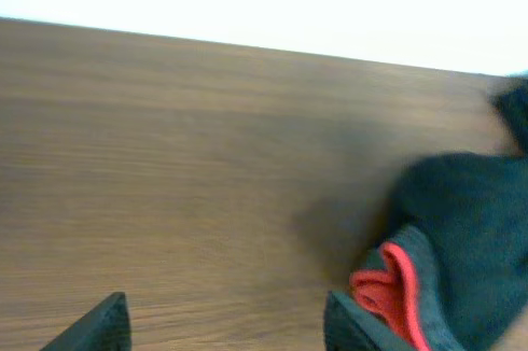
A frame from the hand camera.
Input: Under 90 cm from my fingertips to the black cloth @ (488, 206)? Write 1 for yes and 0 for no.
Output: 1
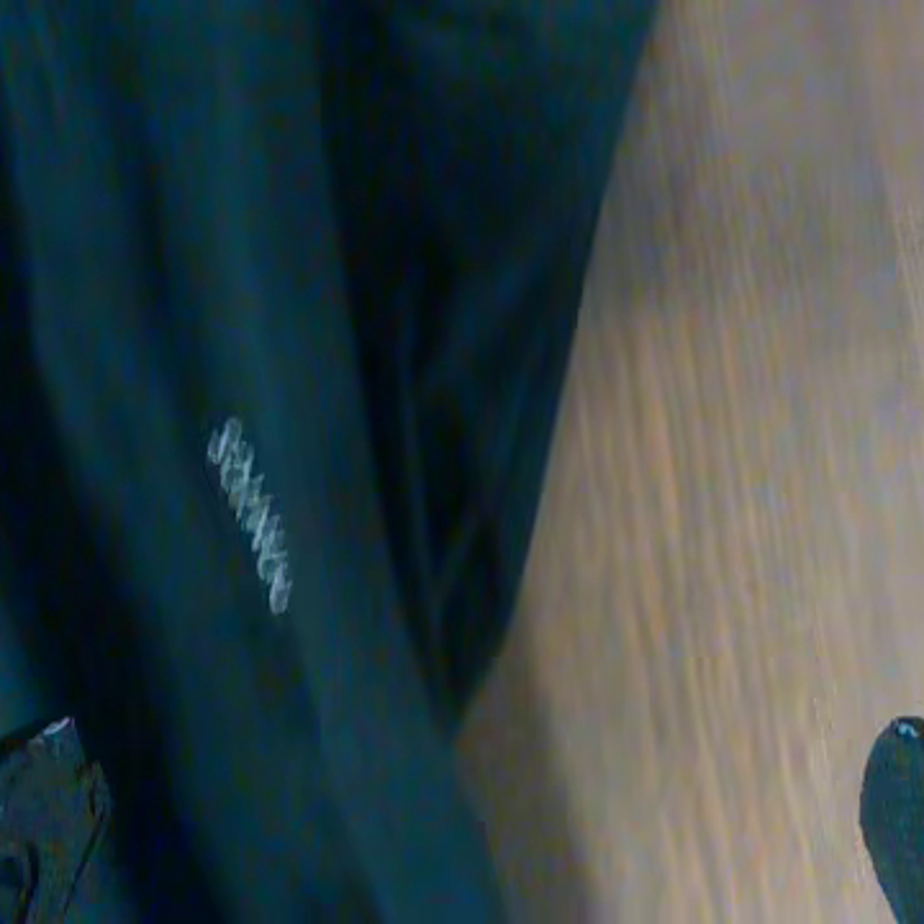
Input: Under 7 cm from my fingertips to the black cloth @ (129, 257)? Write 1 for yes and 0 for no.
Output: 0
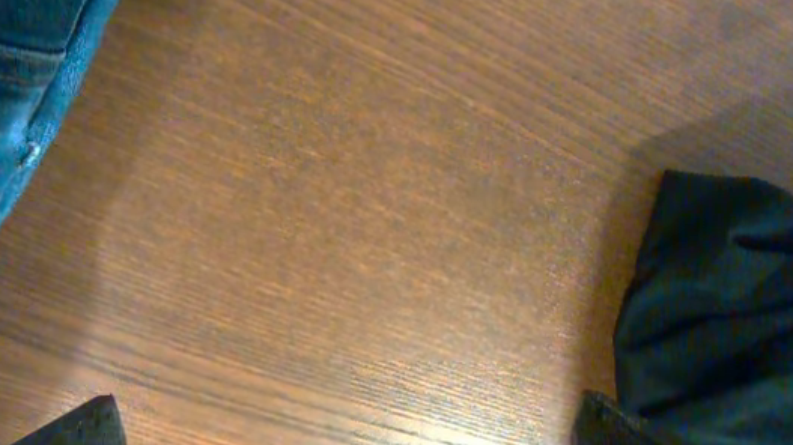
Input: Under 52 cm from my fingertips to the black cloth @ (723, 331)? Write 1 for yes and 0 for no.
Output: 1
